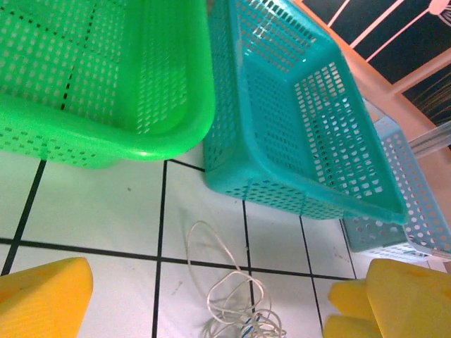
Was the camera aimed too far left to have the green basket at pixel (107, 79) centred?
No.

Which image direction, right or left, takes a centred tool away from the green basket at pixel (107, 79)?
Right.

